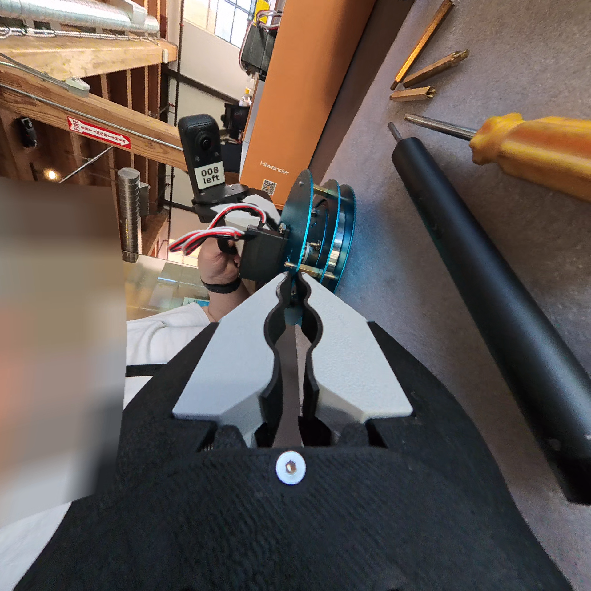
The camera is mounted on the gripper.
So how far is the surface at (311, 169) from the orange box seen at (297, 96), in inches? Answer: 3.2 in
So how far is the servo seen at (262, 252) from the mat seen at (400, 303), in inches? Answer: 4.1 in
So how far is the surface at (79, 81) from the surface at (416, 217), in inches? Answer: 122.8 in
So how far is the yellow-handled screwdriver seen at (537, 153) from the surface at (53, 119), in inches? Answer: 126.1 in
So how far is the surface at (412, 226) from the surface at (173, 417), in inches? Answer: 5.5 in
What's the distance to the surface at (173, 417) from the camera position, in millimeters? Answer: 64 mm
